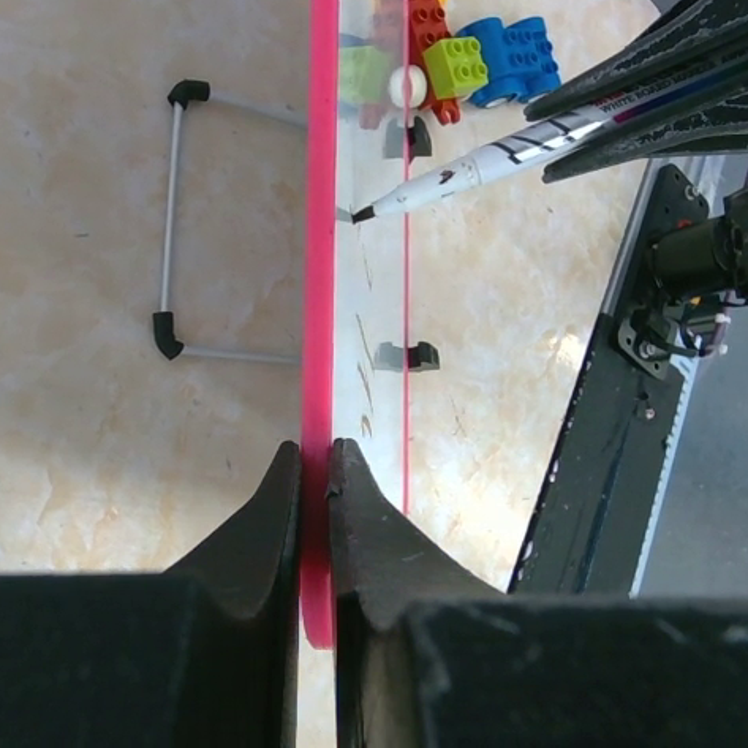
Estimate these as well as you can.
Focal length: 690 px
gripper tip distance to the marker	0.099 m
